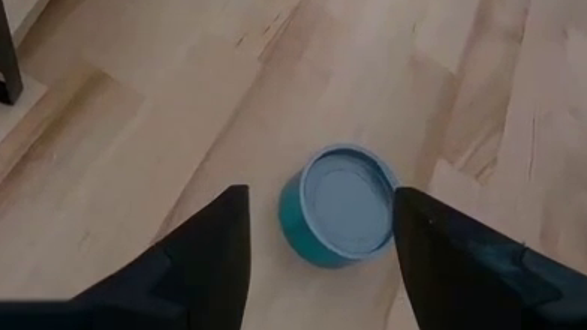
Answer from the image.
Input: Check: the tuna can at column 339, row 206 lies to the left of the end effector?
Output: no
